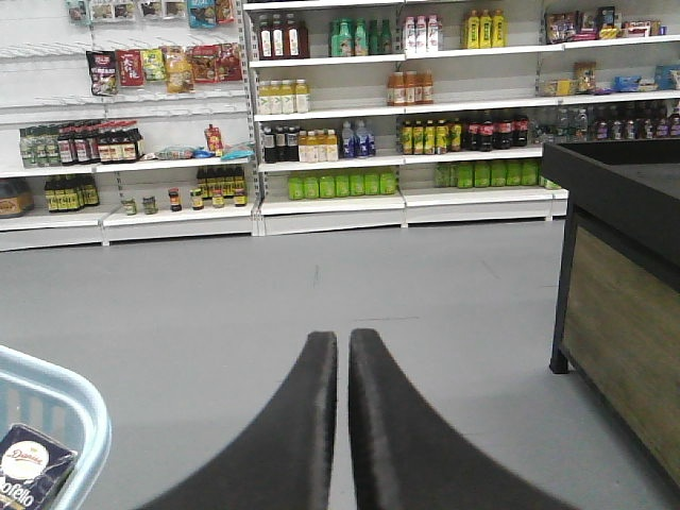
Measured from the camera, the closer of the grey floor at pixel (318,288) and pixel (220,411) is pixel (220,411).
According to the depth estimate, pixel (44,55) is 10.5 feet from the camera.
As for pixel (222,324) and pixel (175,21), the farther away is pixel (175,21).
